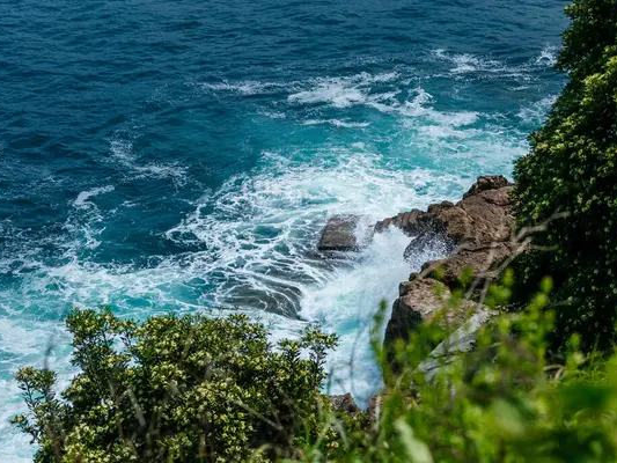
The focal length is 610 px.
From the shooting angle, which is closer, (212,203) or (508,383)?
(508,383)

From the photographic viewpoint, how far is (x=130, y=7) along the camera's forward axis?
206 ft

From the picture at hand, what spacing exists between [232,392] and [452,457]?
940 centimetres

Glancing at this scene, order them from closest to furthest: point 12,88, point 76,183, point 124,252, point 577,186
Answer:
point 577,186
point 124,252
point 76,183
point 12,88

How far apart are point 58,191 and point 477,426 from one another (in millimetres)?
34008

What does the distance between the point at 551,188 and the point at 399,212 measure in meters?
14.1

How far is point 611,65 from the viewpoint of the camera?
15.1 metres

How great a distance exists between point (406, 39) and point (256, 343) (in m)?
43.8

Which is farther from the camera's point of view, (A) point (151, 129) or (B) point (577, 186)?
(A) point (151, 129)

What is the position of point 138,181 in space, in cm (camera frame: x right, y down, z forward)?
(-955, -283, 3436)

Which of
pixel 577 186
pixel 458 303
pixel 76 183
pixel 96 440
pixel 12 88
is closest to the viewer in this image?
pixel 458 303

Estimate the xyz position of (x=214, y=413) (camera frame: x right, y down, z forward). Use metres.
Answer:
(-1.78, 3.47, 11.63)

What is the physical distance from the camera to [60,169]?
117 feet

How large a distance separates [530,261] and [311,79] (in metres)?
32.6

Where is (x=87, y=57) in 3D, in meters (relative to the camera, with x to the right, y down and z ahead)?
(-18.44, -14.53, 51.10)

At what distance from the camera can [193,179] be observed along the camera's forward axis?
34244mm

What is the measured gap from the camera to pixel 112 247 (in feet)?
95.4

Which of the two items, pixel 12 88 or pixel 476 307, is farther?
pixel 12 88

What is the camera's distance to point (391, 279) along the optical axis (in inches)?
1012

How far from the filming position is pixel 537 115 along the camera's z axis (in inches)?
1544

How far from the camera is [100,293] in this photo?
25.9 meters

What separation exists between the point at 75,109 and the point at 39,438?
112 ft

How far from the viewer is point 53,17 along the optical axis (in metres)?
59.9
